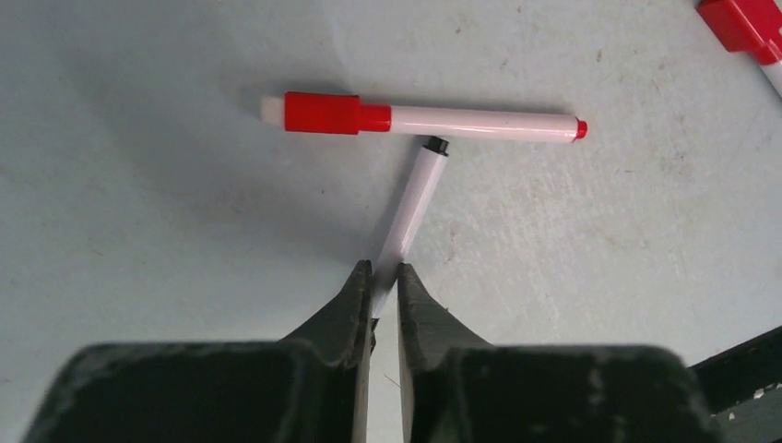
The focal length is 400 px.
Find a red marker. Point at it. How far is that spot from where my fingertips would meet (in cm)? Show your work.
Where the fingertips would meet: pixel (388, 270), depth: about 14.9 cm
Red marker: pixel (308, 113), depth: about 12.2 cm
Forward = object depth - fingertip depth = 12.2 - 14.9 = -2.7 cm
Right of the fingertips: about -2.5 cm
Down from the fingertips: about -5.2 cm
Straight-line distance = sqrt(forward^2 + right^2 + down^2) = sqrt((-2.7)^2 + (-2.5)^2 + (-5.2)^2) = 6.4 cm
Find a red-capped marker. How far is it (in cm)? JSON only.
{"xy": [742, 20], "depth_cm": 13.4}
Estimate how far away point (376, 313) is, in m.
0.10
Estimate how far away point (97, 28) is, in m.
0.12
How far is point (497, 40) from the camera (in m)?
0.14
